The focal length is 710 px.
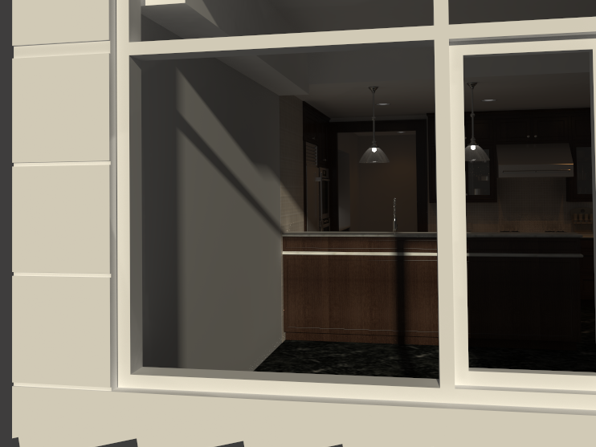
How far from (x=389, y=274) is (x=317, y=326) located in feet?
2.92

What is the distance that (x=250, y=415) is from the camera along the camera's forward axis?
128 inches

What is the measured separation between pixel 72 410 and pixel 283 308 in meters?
3.96

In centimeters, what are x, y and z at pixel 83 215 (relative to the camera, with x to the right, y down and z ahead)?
(-102, -4, 336)

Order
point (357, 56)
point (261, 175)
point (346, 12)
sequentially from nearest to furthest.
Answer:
point (346, 12) < point (261, 175) < point (357, 56)

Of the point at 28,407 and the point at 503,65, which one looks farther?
the point at 503,65

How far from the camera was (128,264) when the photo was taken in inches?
134

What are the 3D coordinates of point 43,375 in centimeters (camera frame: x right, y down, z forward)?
(-122, 73, 344)

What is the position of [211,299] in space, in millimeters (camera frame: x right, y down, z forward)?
(-603, 529, 4979)

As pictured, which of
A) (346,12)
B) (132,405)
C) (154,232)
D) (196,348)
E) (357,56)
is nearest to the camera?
(132,405)

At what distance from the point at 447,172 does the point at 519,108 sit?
6.85m

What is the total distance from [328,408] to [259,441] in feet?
1.15

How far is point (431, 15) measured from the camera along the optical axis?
19.5 feet

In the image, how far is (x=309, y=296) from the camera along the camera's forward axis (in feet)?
23.7

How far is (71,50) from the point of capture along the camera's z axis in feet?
11.0

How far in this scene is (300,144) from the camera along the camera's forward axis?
26.8ft

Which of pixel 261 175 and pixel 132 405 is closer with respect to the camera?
pixel 132 405

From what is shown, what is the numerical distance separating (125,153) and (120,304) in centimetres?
73

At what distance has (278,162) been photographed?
705 cm

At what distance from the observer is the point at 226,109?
5.29 m

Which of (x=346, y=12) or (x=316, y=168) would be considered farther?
(x=316, y=168)

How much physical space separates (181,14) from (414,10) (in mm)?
2596

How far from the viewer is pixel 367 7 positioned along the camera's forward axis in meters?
5.63
